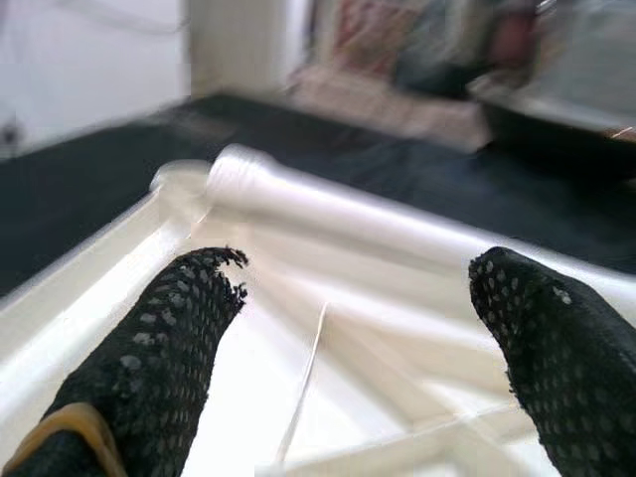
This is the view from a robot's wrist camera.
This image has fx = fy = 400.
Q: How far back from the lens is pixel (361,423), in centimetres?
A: 20.5 cm
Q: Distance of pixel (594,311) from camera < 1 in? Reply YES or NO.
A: NO
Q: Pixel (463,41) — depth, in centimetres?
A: 85.7 cm
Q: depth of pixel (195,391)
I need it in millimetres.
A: 72 mm
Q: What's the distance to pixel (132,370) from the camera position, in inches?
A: 2.3 in
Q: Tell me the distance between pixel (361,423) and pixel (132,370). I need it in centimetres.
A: 17.3 cm
